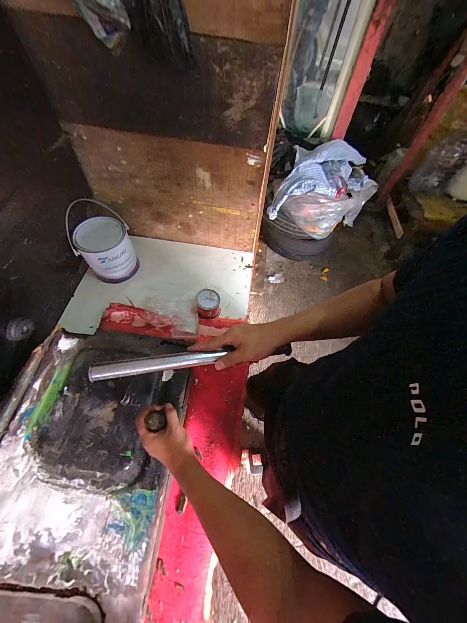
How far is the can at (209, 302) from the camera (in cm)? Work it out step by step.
Edge pixels: (207, 288), (207, 319)
Actual size ≈ 9.5 cm
Size in pixels = 319 − 288 = 31 px
Focal length ≈ 240 px
Depth = focal length × actual size / size in pixels = 240 × 9.5 / 31 = 73.5 cm
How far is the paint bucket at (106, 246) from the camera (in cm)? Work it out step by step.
Edge pixels: (68, 206), (135, 273)
Actual size ≈ 29.4 cm
Size in pixels = √((135 − 68)² + (273 − 206)²) = 95 px
Depth = focal length × actual size / size in pixels = 240 × 29.4 / 95 = 74.3 cm
